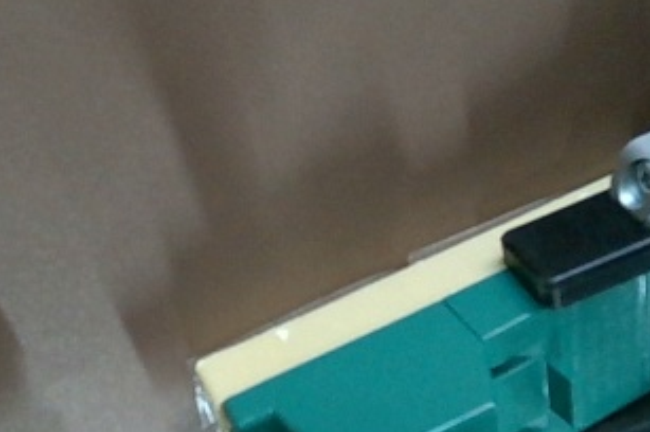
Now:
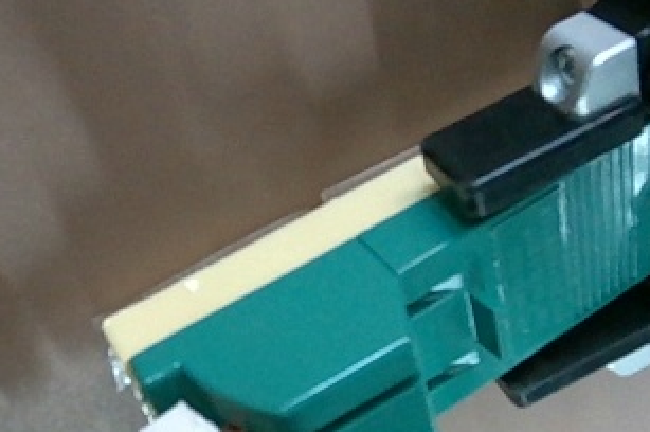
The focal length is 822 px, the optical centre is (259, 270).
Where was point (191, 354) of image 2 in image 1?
[283, 401]
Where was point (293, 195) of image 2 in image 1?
[381, 255]
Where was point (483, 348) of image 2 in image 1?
[555, 413]
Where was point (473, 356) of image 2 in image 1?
[544, 420]
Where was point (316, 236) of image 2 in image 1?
[403, 296]
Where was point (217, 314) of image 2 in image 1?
[308, 365]
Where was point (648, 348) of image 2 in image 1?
out of view
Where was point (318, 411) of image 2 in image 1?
out of view
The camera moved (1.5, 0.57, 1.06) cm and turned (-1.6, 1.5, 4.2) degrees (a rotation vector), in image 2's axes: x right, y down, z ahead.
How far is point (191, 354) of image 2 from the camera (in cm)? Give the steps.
Match in image 1: (283, 401)
Lens distortion: small
Corrected for the turn = (283, 401) rotated by (1.6, -1.5, -4.2) degrees = (270, 376)
Shift in x = 270 − 191 = 79 px
Pixels from centre = 270 − 259 = 11 px
Depth = (focal length × move right − pixels from centre × move ahead) / shift = (822 × 1.5 − 11 × 1.06) / 79 = (1233 − 11.66) / 79 = 1221.34 / 79 = 15.5 cm
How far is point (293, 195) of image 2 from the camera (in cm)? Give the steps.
Match in image 1: (381, 255)
Lens distortion: small
Corrected for the turn = (381, 255) rotated by (1.6, -1.5, -4.2) degrees = (357, 224)
Shift in x = 357 − 293 = 64 px
Pixels from centre = 357 − 259 = 98 px
Depth = (focal length × move right − pixels from centre × move ahead) / shift = (822 × 1.5 − 98 × 1.06) / 64 = (1233 − 103.88) / 64 = 1129.12 / 64 = 17.6 cm
